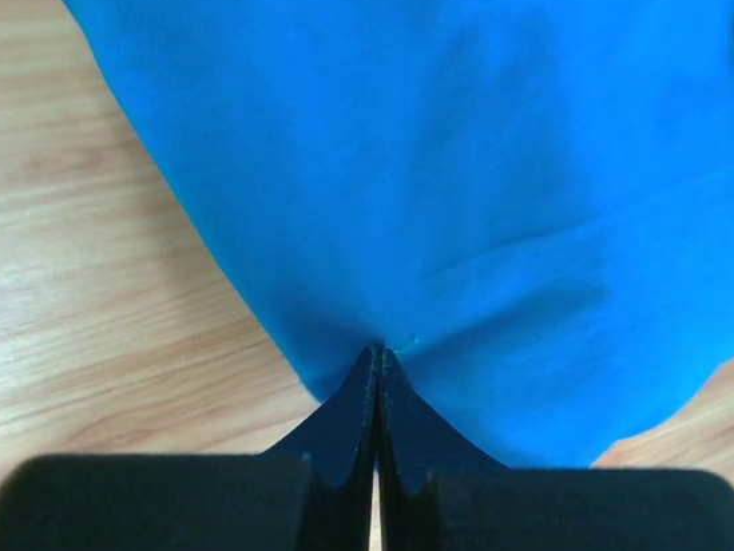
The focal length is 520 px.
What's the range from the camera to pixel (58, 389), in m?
0.136 m

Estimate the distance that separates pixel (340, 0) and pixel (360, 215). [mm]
51 mm

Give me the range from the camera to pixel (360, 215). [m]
0.138 m

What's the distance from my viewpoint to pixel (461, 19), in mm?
131 mm

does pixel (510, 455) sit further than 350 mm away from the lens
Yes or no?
no

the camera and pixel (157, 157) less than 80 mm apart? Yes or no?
no

